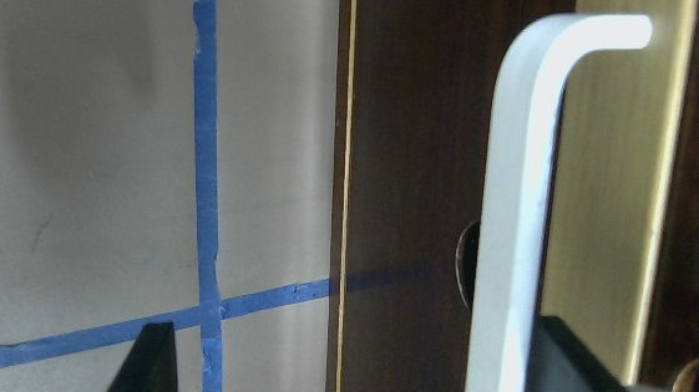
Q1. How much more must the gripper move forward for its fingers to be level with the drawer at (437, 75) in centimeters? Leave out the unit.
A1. 5.5

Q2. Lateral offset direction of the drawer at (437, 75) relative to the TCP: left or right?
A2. right

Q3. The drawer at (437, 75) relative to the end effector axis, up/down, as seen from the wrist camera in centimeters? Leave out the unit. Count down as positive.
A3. -7.0

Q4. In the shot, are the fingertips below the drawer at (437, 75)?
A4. yes

